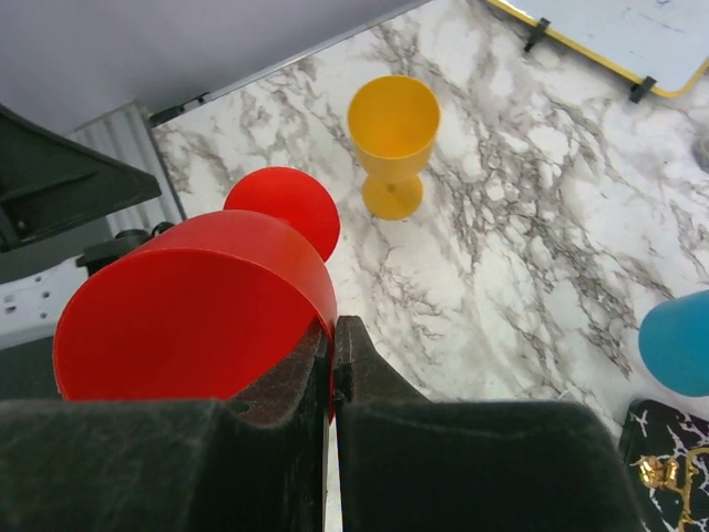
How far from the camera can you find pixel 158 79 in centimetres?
57.5

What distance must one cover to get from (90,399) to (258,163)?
469 millimetres

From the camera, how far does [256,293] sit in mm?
167

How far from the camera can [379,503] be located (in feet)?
0.099

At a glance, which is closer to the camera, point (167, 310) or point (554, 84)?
point (167, 310)

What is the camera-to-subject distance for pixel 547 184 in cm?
53.1

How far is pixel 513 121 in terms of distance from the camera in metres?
0.554

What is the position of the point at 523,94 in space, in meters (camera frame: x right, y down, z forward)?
(0.217, -0.225, 0.562)

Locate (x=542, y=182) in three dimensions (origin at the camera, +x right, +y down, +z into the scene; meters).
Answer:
(0.228, -0.105, 0.532)

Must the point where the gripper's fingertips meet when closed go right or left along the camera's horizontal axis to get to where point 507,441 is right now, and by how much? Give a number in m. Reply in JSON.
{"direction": "right", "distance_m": 0.018}

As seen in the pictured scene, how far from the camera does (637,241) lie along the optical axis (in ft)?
1.666

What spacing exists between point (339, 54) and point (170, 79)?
23.1 centimetres

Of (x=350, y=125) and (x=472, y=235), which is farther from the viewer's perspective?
(x=472, y=235)

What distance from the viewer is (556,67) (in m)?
0.569

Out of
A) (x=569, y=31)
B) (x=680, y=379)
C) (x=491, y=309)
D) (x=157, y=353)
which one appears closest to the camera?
(x=157, y=353)

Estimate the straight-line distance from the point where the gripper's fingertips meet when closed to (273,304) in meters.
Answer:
0.030

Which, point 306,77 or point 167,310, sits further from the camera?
point 306,77

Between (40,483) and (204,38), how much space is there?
62.3cm

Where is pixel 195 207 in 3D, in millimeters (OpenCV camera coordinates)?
(-205, -77, 555)

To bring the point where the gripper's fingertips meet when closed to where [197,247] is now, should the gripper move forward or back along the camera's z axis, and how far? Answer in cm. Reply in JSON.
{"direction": "back", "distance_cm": 3.2}

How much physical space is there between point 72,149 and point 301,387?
0.220m

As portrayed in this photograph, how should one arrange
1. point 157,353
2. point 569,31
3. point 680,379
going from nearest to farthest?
1. point 157,353
2. point 680,379
3. point 569,31

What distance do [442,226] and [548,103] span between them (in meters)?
0.218

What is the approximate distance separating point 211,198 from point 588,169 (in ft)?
1.554

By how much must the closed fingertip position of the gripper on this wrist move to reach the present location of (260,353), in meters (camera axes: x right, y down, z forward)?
(-0.030, 0.014, 0.017)

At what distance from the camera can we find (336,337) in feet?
0.393

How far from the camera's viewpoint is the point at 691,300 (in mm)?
340
